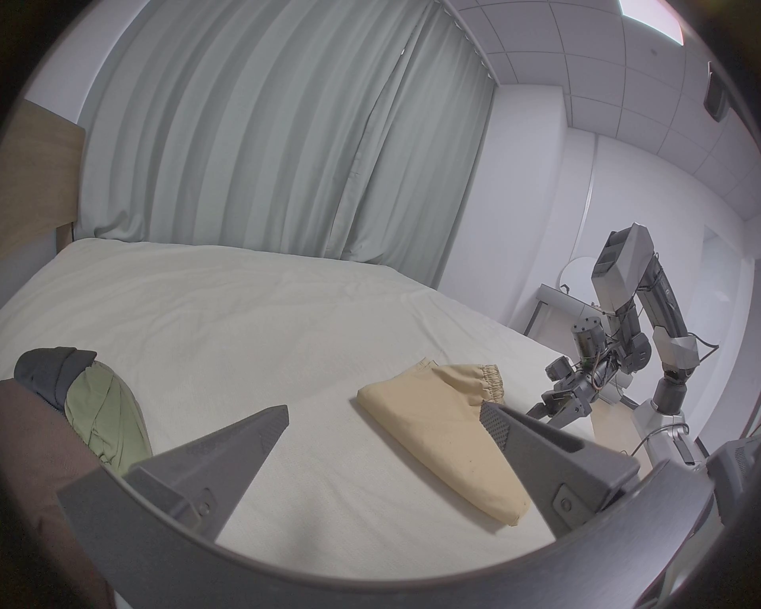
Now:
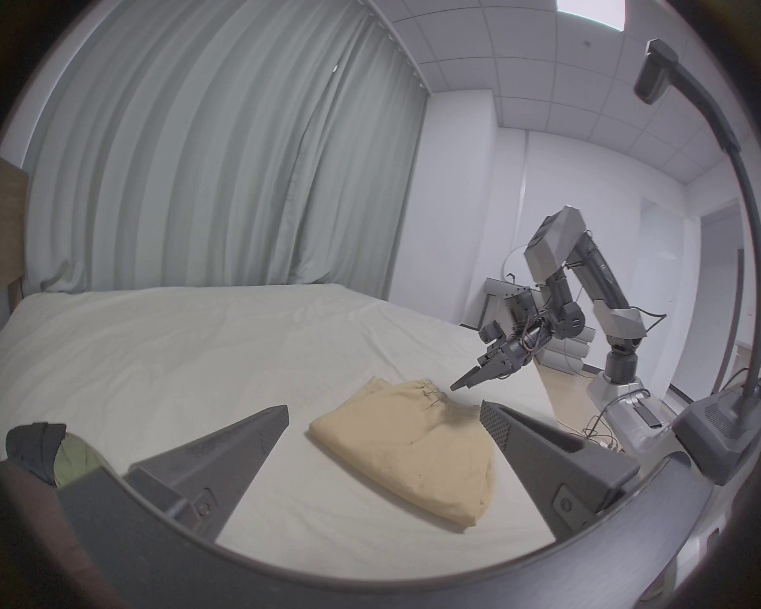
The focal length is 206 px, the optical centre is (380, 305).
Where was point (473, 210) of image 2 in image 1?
[536, 211]
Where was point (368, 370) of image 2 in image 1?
[418, 351]
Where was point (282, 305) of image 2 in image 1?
[335, 277]
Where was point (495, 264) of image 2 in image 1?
[552, 272]
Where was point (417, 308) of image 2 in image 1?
[465, 304]
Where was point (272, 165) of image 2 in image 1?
[338, 142]
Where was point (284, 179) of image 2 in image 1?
[349, 157]
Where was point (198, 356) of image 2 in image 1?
[250, 309]
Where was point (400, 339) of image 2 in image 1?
[451, 328]
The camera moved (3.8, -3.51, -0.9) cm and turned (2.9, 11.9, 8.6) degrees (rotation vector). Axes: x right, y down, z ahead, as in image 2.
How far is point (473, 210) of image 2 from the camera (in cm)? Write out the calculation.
In image 1: (536, 211)
Lens distortion: too large to triangulate
Depth by eye ≈ 187.9 cm
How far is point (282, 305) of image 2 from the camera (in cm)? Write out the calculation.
In image 1: (335, 277)
Lens distortion: small
With the camera's turn undone = (335, 277) rotated by (-2.9, -11.9, -8.6) degrees = (285, 297)
Parallax in y = 297 - 305 = -8 px, too small to triangulate
Depth by eye ≈ 84.2 cm
